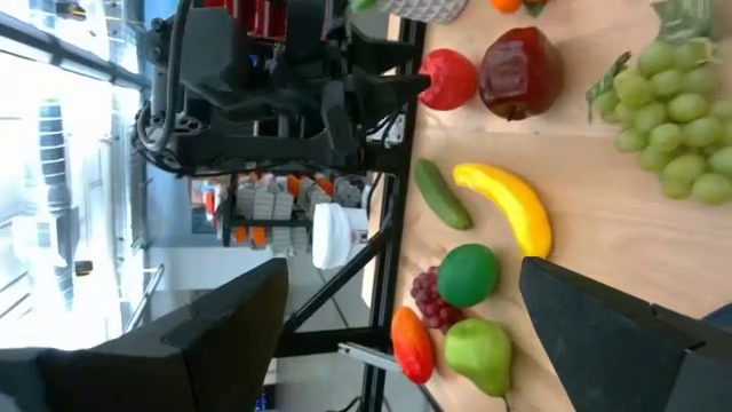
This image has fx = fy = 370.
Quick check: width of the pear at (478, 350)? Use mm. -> 70 millimeters.
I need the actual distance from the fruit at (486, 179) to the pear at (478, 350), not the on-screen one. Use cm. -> 19.0 centimeters.
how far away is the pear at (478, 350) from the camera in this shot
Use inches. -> 15.8 inches.
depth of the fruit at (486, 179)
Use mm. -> 425 millimeters.
